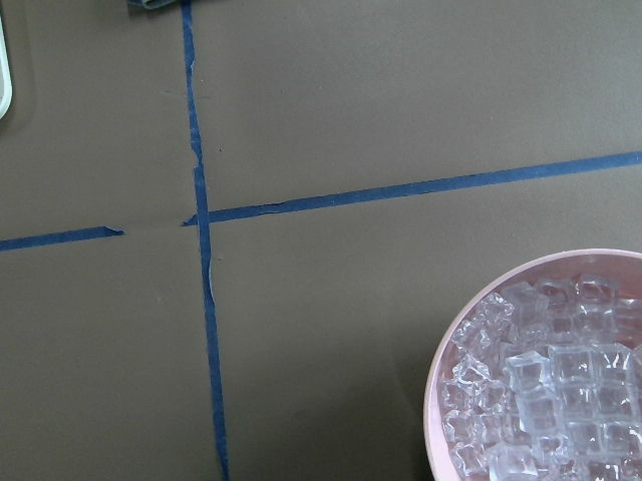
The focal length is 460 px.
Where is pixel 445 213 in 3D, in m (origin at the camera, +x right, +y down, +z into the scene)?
(0.101, -0.021, 0.380)

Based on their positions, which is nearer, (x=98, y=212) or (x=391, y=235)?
(x=391, y=235)

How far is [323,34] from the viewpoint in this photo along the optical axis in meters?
0.406

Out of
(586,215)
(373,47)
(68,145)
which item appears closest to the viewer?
(586,215)

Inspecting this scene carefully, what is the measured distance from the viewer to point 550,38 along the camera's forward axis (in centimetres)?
38.1

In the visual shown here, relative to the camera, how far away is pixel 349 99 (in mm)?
399

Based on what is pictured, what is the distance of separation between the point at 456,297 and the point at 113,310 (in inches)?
11.64

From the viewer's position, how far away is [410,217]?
0.384 m

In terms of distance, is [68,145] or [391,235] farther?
[68,145]

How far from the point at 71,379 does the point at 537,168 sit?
43.6 cm

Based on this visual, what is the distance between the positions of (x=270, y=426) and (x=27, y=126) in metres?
0.355

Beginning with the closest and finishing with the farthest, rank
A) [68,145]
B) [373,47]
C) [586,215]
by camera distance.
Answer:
[586,215] < [373,47] < [68,145]

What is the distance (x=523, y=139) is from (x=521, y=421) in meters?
0.216

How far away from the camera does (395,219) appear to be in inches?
15.17

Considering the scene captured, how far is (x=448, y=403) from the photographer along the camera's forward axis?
32.3 centimetres

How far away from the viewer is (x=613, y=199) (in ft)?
1.196

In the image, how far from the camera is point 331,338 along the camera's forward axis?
1.260 feet

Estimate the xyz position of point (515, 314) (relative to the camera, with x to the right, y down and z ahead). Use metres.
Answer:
(0.131, 0.051, 0.316)

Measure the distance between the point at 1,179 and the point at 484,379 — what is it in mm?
455

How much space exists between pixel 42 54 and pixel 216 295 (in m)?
0.288

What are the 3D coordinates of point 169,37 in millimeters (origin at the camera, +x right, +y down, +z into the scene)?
(-141, -185, 425)

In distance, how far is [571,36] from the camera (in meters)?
0.379

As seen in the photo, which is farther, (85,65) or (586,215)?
(85,65)
